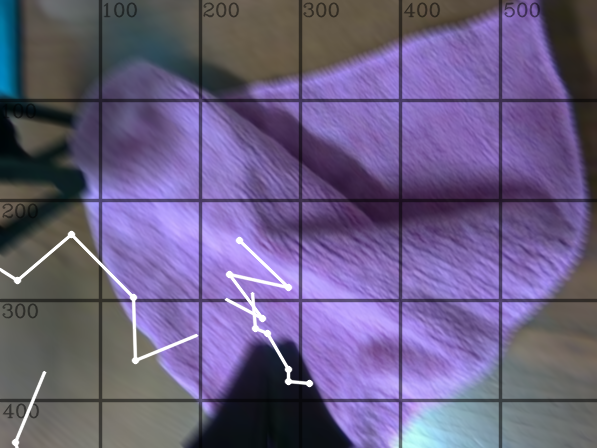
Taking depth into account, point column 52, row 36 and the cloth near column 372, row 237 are 36 cm apart.
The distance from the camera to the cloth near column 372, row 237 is 18 cm.
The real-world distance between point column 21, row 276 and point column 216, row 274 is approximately 26 cm.
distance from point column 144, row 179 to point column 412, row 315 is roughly 18 cm
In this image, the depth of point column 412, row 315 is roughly 17 cm.
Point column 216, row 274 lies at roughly 24 cm from the camera.
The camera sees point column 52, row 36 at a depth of 35 cm.
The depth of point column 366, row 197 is 20 cm.
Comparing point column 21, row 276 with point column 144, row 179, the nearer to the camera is point column 144, row 179.
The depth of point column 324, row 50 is 21 cm.
